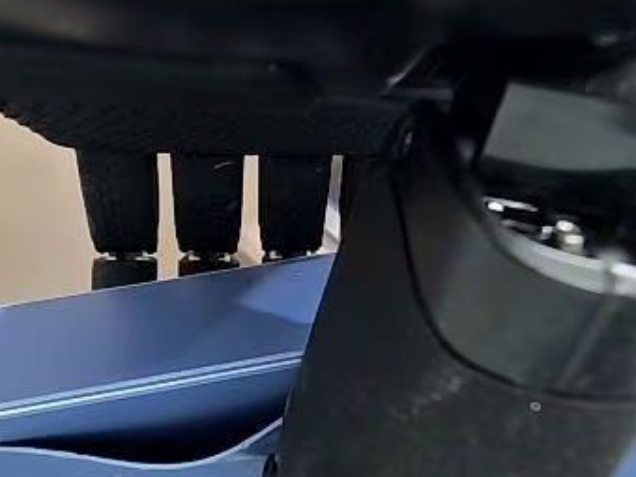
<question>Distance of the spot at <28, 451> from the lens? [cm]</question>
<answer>10.7 centimeters</answer>
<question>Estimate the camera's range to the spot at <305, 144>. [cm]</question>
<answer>9.0 centimeters</answer>
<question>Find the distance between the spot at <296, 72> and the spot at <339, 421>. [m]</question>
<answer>0.044 meters</answer>
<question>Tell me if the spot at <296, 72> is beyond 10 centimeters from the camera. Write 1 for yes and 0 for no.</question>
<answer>0</answer>
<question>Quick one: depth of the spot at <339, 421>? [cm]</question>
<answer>7.4 centimeters</answer>
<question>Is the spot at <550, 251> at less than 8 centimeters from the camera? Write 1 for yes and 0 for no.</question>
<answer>1</answer>
